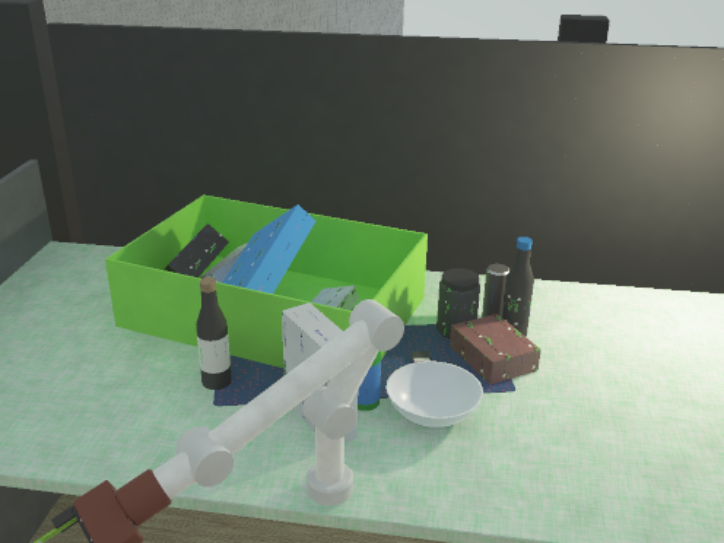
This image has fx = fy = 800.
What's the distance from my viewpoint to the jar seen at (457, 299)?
The camera is 1.71 meters from the jar seen at (457, 299).
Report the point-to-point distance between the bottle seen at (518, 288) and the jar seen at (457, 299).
Looks like 0.13 meters.
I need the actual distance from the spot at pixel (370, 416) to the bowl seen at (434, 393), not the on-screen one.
About 0.14 meters apart.
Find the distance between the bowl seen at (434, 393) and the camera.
It's 1.58 meters away.
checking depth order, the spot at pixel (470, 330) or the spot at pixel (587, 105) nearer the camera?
The spot at pixel (470, 330) is nearer.
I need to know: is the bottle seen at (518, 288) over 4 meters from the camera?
no
